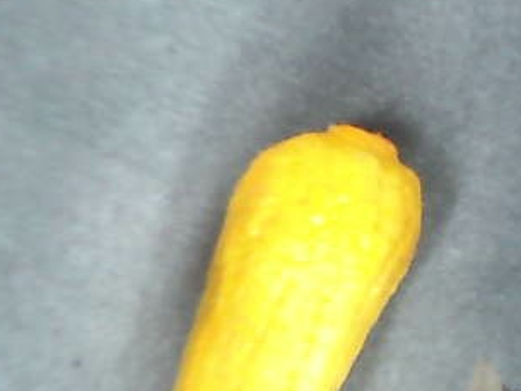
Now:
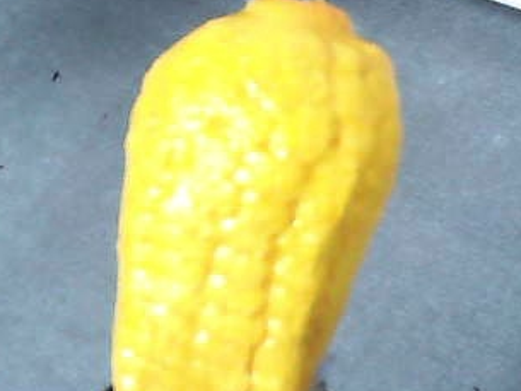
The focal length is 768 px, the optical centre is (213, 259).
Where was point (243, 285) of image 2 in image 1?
moved
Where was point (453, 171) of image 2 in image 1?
[12, 24]
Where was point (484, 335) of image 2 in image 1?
[85, 280]
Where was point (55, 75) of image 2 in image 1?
out of view
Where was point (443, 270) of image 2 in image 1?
[18, 188]
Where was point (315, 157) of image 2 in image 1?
moved
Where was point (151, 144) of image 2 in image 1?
moved
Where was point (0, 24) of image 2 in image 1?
out of view
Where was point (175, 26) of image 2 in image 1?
out of view
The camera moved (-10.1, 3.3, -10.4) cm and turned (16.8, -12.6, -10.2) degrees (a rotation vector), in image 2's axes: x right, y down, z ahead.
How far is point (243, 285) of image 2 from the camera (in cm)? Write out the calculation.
Match in image 1: it moved, so can't triangulate
Depth ≈ 10.2 cm
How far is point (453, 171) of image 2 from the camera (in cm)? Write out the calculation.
Match in image 1: (12, 24)
Lens distortion: small
Corrected for the turn = (12, 24) rotated by (-16.8, 12.6, 10.2) degrees = (213, 244)
Disparity in x = 213 − 453 = -240 px
Pixels from centre = 213 − 213 = 0 px
Depth = (focal length × move right − pixels from centre × move ahead) / disparity = (768 × (-10.1) − 0 × (-10.4)) / (-240) = (-7756.8 − 0) / (-240) = -7756.8 / (-240) = 32.3 cm
